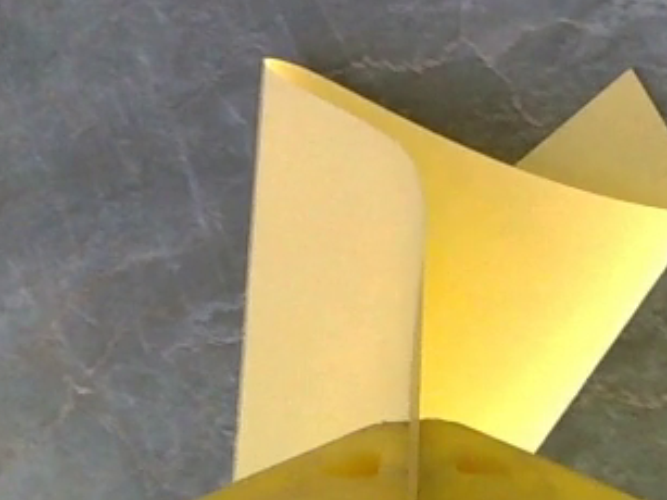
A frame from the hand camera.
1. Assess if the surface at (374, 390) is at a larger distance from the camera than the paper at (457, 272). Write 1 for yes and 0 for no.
1
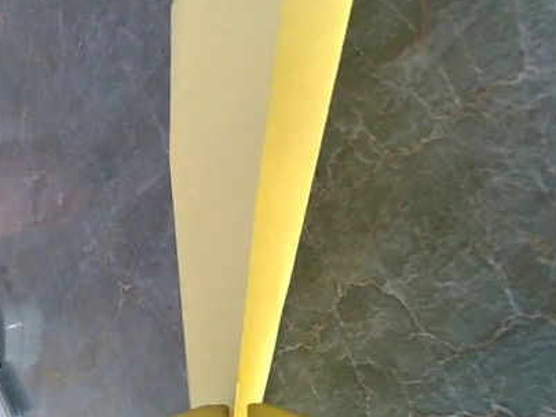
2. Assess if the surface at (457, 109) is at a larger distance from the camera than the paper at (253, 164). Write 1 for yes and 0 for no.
0
